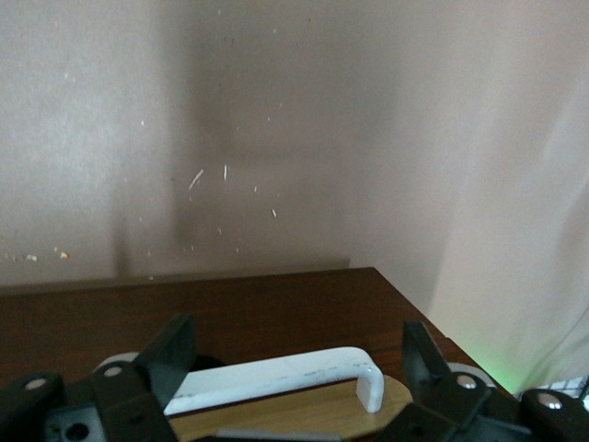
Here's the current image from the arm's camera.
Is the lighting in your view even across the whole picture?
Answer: No, there are soft shadows on the backdrop and a green glow at the lower right.
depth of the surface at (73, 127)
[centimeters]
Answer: Maybe 22.1 cm.
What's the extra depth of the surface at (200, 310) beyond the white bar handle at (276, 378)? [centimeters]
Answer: About 8.7 cm further away.
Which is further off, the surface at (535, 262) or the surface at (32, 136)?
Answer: That would be the surface at (535, 262).
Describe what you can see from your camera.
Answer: Your black gripper parts reach in from the bottom left and bottom right, on either side of a white handle above a light wood-coloured surface. Behind it is a dark brown wooden surface, and beyond that a greyish backdrop with small pale specks. Pale, whitish material fills the right side, with a green glow near the bottom.
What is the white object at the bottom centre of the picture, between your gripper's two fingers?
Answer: A white bar-shaped handle
